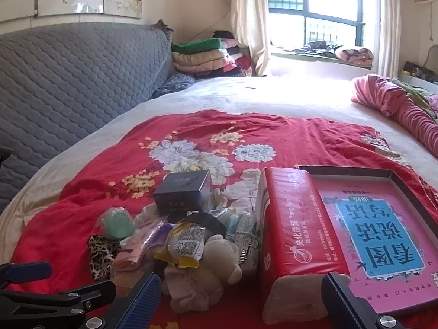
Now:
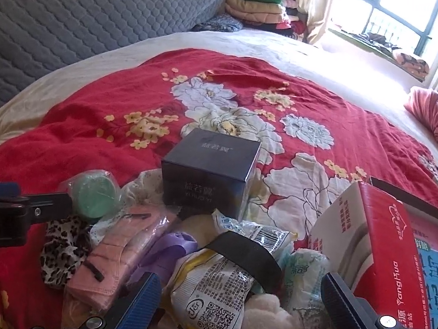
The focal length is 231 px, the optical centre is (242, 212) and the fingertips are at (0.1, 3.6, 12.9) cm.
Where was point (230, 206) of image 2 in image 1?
[197, 207]
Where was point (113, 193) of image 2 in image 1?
[129, 220]
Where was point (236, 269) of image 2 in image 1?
[196, 225]
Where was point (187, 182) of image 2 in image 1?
[170, 202]
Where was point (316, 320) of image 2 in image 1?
[248, 241]
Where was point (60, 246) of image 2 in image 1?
[102, 256]
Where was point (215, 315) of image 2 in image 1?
[188, 245]
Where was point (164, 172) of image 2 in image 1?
[157, 202]
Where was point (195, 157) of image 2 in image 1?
[171, 187]
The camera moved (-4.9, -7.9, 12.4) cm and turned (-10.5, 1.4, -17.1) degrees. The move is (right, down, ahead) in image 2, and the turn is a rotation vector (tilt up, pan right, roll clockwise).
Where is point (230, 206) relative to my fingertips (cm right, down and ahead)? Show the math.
In image 1: (197, 207)
Lens distortion: small
Without the rotation = (197, 207) rotated by (10.5, -1.4, 17.1) degrees = (200, 150)
Parallax in y = 150 − 206 = -56 px
Pixels from centre = 150 − 212 = -62 px
Depth = (focal length × move down − pixels from centre × move ahead) / parallax = (231 × (-7.9) − (-62) × 12.4) / (-56) = (-1824.9 − (-768.8)) / (-56) = -1056.1 / (-56) = 18.9 cm
Right of the camera = (x − centre x) × depth / focal length = (230 − 242) × 18.9 / 231 = -1.0 cm
Down from the camera = (y − centre y) × depth / focal length = (206 − 212) × 18.9 / 231 = -0.5 cm
Offset = (right, down, depth) − fingertips = (-1.0, -0.5, 18.9) − (0.1, 3.6, 12.9) = (-1.1, -4.1, 6.0) cm
If I closed now, would that point be between the fingertips? no
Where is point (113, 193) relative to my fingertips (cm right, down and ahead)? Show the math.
In image 1: (129, 220)
Lens distortion: noticeable, but triangulation still works here
Without the rotation = (129, 220) rotated by (10.5, -1.4, 17.1) degrees = (128, 142)
Parallax in y = 142 − 193 = -51 px
Pixels from centre = 142 − 212 = -70 px
Depth = (focal length × move down − pixels from centre × move ahead) / parallax = (231 × (-7.9) − (-70) × 12.4) / (-51) = (-1824.9 − (-868)) / (-51) = -956.9 / (-51) = 18.8 cm
Right of the camera ≈ -12.0 cm
Down from the camera ≈ -1.7 cm
Offset = (right, down, depth) − fingertips = (-12.0, -1.7, 18.8) − (0.1, 3.6, 12.9) = (-12.1, -5.3, 5.9) cm
If I closed now, would that point be between the fingertips? no
